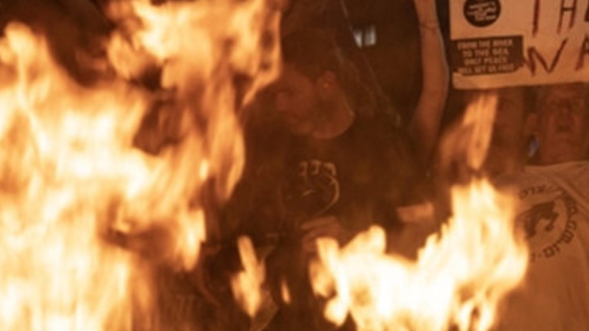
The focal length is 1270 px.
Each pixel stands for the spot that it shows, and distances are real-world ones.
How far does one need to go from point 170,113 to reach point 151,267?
65 centimetres

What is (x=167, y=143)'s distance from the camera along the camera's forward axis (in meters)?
5.30

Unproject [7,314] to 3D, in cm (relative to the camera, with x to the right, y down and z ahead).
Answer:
(-103, 54, 470)

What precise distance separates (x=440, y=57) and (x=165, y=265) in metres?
1.49

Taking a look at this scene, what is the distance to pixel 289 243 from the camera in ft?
16.2

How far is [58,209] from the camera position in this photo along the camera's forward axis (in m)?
4.95

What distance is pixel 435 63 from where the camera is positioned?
5.54m

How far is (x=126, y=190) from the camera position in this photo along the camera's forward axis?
16.8 feet

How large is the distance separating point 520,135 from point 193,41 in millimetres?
1516

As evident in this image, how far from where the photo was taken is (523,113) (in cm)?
573

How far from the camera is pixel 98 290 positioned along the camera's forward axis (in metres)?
4.90

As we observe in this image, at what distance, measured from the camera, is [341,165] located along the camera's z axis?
5036 millimetres

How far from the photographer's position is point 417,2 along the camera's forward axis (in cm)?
581

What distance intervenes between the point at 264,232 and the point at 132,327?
0.67m

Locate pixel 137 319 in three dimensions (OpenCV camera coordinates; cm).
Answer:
(-63, 63, 523)

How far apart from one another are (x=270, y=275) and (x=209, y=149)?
1.93ft

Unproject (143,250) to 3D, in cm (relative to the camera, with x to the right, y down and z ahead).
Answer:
(-61, 34, 521)

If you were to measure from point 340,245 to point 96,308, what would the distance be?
0.94 meters
